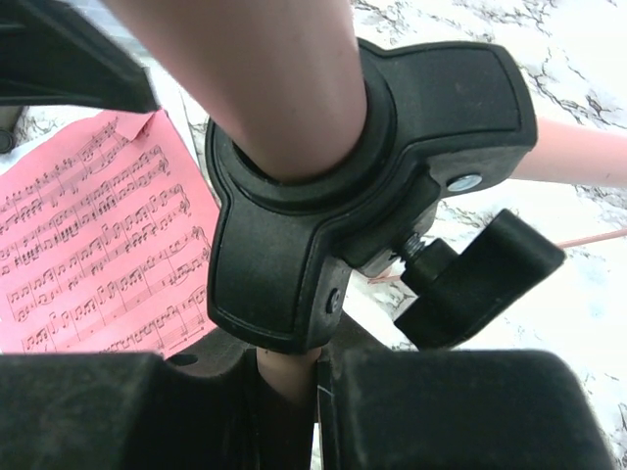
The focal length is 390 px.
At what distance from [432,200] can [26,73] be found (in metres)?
0.13

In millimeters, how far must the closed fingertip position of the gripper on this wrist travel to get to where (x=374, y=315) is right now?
128

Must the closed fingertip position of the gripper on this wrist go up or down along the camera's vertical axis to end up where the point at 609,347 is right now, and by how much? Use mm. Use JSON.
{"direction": "down", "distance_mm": 47}

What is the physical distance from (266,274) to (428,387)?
0.143 feet

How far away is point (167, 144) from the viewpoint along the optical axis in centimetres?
32.3

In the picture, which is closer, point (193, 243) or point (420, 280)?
point (420, 280)

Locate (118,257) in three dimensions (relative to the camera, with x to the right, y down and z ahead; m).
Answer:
(-0.162, 0.016, 0.312)

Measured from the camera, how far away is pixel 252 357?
76 millimetres

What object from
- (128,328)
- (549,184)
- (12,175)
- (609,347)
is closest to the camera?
(609,347)

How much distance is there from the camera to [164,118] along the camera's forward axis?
32.8 centimetres

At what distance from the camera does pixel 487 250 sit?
0.08 metres

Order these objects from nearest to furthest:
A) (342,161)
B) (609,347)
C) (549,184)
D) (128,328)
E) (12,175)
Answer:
(342,161) < (609,347) < (549,184) < (128,328) < (12,175)

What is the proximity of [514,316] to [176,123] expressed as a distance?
299 millimetres

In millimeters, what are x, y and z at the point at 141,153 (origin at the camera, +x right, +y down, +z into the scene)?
(-150, -72, 327)

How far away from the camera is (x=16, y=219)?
341 millimetres

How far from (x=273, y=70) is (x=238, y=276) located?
38 millimetres

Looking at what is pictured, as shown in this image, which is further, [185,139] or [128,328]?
[185,139]

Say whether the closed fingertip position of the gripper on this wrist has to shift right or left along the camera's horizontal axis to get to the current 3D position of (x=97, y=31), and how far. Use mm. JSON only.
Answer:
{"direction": "left", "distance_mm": 59}

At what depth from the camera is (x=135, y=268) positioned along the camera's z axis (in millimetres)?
307

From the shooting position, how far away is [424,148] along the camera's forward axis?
0.227 ft

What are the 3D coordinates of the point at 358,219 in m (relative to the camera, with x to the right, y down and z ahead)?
(0.008, -0.003, 0.070)

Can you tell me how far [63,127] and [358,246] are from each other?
1.249ft

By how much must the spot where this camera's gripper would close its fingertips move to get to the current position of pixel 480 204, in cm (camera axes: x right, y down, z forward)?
(11.8, -4.3, 11.4)

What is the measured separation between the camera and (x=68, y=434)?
0.03 m

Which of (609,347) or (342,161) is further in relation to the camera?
(609,347)

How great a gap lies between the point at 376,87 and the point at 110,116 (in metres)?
0.34

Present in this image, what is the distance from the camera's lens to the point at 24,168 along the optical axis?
1.146 feet
